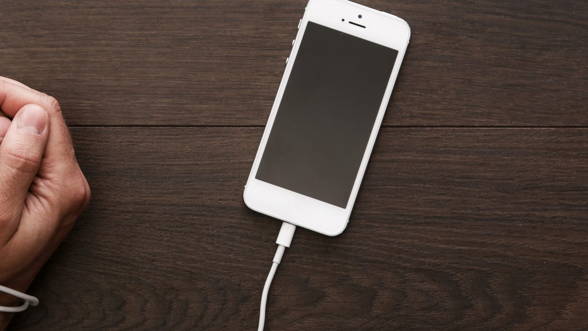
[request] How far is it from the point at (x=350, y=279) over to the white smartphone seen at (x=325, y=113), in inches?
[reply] Close to 3.6 inches.
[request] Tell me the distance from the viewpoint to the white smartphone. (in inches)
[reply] About 15.1 inches.
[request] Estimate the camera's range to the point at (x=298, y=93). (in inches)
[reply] Somewhere near 15.1 inches.
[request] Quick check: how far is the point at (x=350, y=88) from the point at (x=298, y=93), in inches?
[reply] About 1.1 inches.
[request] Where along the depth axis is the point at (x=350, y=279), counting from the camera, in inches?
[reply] The depth is 15.2 inches.
